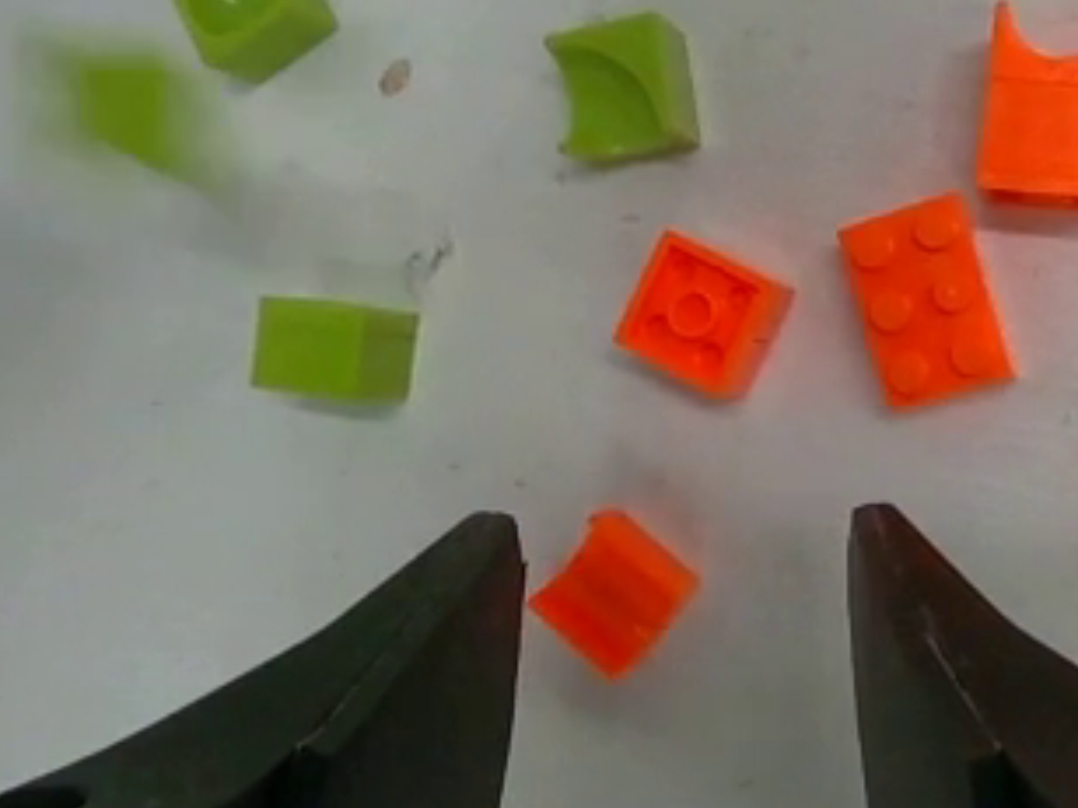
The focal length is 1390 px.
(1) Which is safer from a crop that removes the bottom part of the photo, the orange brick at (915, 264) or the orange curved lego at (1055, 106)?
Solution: the orange curved lego
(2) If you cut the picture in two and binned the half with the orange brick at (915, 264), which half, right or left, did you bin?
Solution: right
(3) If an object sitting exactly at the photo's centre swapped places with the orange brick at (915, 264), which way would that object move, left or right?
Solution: right
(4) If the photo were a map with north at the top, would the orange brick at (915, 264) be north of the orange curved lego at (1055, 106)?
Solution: no
